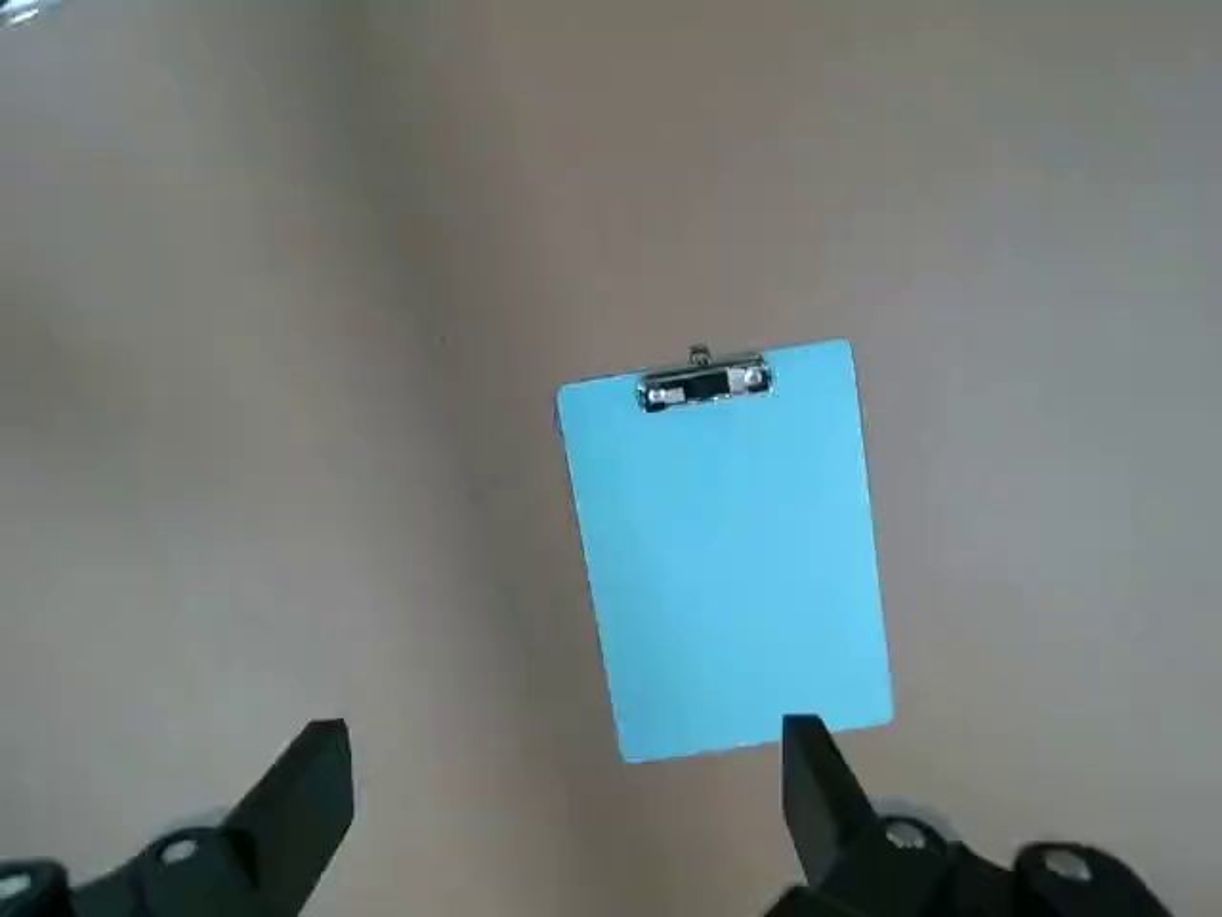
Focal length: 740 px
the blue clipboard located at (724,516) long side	0.32 metres
